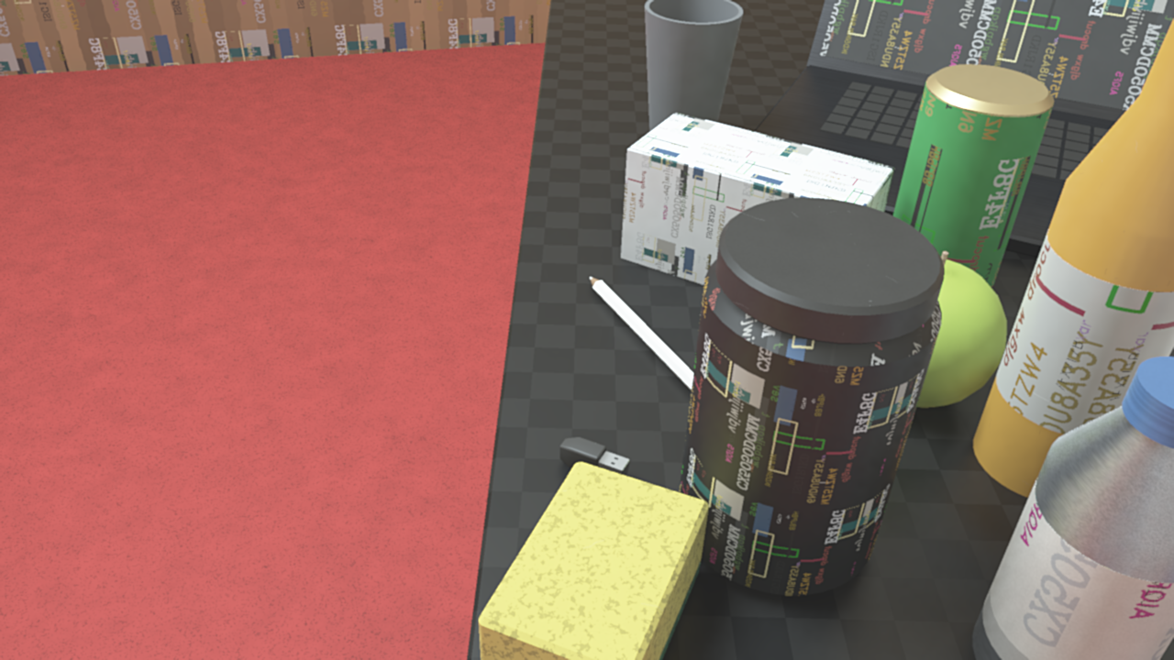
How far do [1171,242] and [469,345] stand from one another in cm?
169.1

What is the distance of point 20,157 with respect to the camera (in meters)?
2.61

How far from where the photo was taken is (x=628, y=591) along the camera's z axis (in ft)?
1.10

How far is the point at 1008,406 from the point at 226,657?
1.25 m

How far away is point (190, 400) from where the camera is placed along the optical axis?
71.34 inches

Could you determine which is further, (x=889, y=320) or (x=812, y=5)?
(x=812, y=5)

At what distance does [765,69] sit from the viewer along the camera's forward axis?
2.840ft

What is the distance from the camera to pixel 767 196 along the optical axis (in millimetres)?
519

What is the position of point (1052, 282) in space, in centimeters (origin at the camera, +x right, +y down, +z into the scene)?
(18.9, -1.9, 39.0)

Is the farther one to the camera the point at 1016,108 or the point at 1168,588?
the point at 1016,108

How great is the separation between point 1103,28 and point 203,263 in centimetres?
193.5

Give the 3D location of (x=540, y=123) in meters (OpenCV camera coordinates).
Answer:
(-0.036, -0.163, 0.754)

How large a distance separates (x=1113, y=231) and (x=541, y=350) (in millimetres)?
274

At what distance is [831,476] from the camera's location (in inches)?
13.42

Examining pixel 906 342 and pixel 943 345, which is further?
pixel 943 345

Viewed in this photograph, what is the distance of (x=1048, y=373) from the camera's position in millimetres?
402

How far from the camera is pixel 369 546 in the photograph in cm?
153.5
